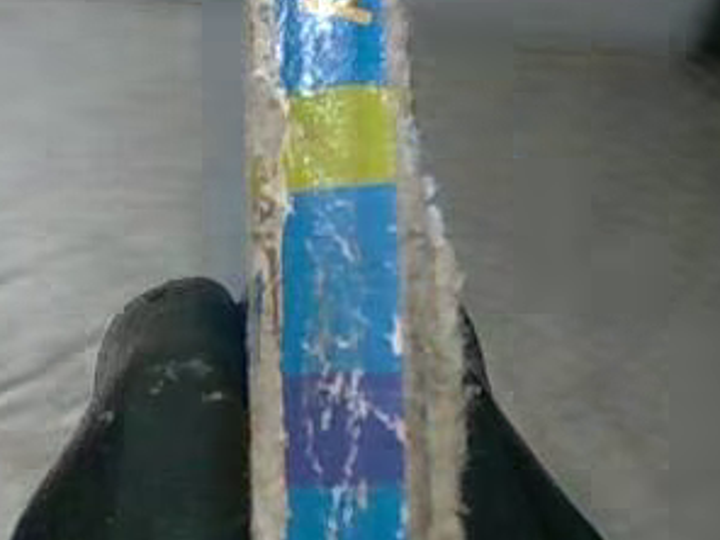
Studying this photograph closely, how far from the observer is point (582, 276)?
37.01 inches

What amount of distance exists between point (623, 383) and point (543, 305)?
0.103 metres

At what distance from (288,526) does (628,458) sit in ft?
2.347

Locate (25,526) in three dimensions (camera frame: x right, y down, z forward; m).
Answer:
(-0.024, 0.018, 0.068)

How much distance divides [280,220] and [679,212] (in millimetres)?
1099

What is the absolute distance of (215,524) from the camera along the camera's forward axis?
0.063 metres

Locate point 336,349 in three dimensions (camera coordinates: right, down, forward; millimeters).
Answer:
(-1, 5, 61)

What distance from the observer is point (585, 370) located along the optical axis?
0.817 meters

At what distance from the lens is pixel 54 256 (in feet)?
2.549

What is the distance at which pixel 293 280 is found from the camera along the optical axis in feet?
0.203

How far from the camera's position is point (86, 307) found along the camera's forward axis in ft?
2.399

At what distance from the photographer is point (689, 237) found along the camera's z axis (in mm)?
1058

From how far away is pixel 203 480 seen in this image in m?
0.065

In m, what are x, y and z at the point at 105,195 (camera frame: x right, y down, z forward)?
(-0.227, -0.066, 0.871)

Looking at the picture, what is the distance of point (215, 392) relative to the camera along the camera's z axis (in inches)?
2.76

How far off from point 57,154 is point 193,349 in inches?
35.02
